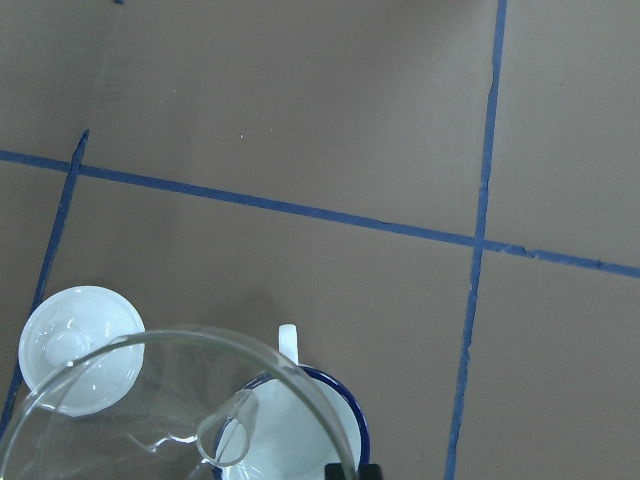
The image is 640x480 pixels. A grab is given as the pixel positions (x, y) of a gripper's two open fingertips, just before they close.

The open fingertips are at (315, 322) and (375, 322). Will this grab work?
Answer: No

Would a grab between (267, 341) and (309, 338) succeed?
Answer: Yes

